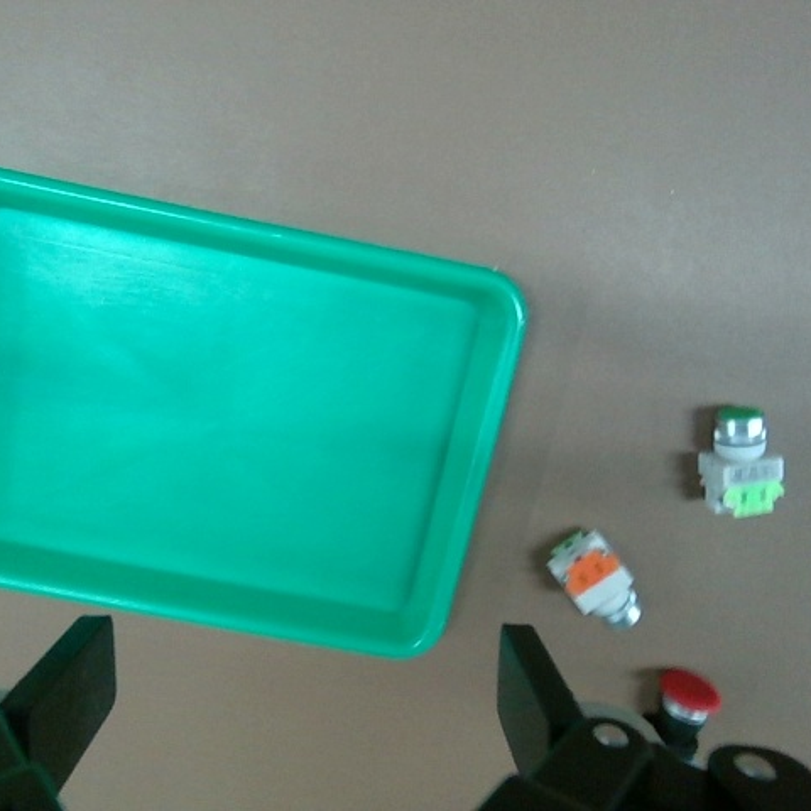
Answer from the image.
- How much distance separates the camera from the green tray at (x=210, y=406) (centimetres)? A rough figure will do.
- 41 cm.
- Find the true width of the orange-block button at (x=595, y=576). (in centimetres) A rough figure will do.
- 4 cm.
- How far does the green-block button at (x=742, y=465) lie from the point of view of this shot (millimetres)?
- 394 mm.
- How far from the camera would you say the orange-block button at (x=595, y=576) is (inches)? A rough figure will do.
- 16 in.
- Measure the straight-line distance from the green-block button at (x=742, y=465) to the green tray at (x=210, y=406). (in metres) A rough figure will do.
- 0.33 m.
